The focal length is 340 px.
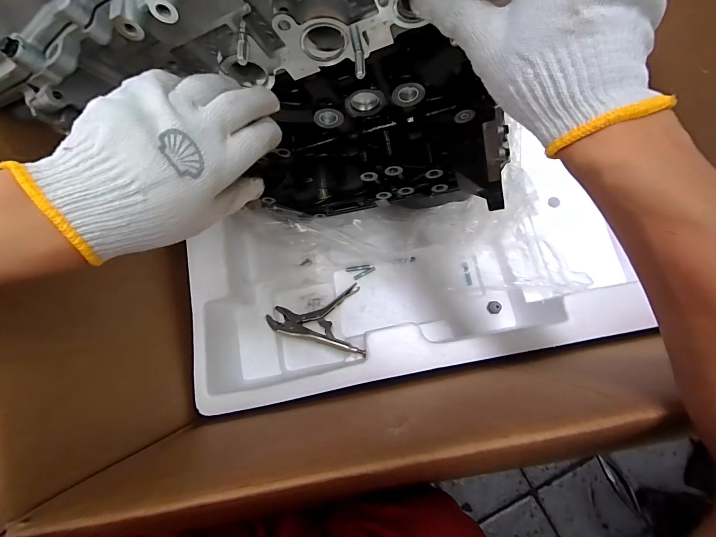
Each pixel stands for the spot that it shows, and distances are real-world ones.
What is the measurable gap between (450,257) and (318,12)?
0.475m

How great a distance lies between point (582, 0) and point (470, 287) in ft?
1.670

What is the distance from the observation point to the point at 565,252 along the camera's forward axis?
0.560 m

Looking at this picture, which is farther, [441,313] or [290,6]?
[441,313]

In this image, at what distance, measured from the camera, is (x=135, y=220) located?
221 millimetres

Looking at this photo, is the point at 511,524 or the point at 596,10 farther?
the point at 511,524

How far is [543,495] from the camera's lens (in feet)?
2.067

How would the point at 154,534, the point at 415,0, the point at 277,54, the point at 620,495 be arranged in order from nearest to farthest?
the point at 415,0
the point at 277,54
the point at 154,534
the point at 620,495

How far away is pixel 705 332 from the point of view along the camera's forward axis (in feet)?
0.593

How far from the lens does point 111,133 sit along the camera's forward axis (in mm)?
213

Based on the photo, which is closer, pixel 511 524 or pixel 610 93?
pixel 610 93

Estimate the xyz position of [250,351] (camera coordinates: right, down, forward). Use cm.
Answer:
(-18.6, 14.4, 58.3)

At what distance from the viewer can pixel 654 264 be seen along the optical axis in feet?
0.640

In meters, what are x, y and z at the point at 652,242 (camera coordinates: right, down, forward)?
(0.164, -0.014, 0.190)

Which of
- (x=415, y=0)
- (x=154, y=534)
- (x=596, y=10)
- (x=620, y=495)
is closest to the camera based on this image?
(x=596, y=10)

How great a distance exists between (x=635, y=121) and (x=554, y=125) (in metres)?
0.040

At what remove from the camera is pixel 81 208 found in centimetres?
20.4

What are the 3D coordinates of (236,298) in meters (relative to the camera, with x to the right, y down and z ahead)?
(-0.184, 0.045, 0.514)

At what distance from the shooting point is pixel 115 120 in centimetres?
21.4

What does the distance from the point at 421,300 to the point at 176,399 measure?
42.6 cm

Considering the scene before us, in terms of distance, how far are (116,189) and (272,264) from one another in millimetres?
394

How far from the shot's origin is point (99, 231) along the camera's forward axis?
212 mm

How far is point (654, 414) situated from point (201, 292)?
48.9 cm
